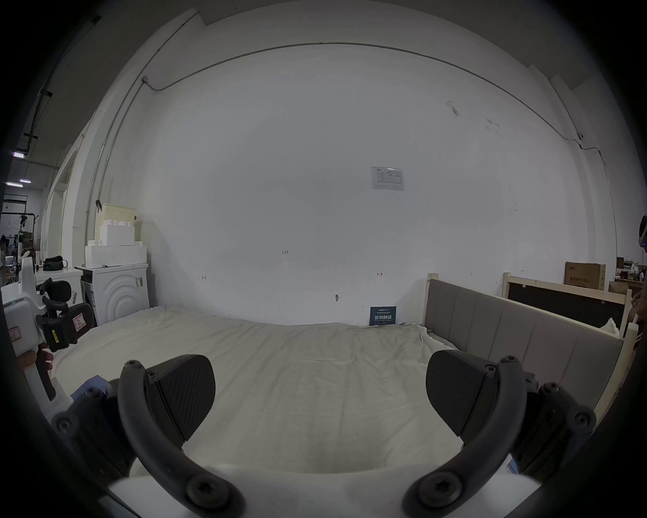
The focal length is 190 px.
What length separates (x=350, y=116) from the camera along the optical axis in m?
1.15

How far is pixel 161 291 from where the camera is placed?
1274 millimetres

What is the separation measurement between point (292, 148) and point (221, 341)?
1.27 metres

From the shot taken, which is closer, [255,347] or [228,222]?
[255,347]

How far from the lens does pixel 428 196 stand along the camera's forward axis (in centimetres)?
114.9

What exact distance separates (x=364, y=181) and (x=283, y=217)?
1.883ft

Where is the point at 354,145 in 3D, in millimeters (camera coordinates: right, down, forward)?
(209, -787, 1160)

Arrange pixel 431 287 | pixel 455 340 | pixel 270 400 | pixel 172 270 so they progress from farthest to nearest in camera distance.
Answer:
pixel 172 270
pixel 431 287
pixel 455 340
pixel 270 400

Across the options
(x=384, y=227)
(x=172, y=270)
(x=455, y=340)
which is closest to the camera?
(x=455, y=340)

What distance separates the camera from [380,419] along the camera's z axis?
1.303ft

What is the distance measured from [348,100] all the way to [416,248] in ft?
4.03

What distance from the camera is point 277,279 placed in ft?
3.98

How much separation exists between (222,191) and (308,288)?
0.93m

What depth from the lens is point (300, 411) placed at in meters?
0.44

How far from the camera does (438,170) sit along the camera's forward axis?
113.6cm

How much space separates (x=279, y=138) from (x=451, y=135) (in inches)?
53.76

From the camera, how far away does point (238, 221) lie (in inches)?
47.88

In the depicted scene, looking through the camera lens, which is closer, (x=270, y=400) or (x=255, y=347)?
(x=270, y=400)

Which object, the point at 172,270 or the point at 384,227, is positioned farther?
the point at 172,270

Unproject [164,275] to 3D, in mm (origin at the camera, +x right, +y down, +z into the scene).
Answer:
(-1360, 138, 1267)

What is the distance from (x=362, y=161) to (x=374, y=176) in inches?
5.30

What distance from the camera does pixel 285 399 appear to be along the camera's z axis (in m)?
0.48

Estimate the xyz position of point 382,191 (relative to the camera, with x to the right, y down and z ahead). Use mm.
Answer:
(383, -445, 1165)
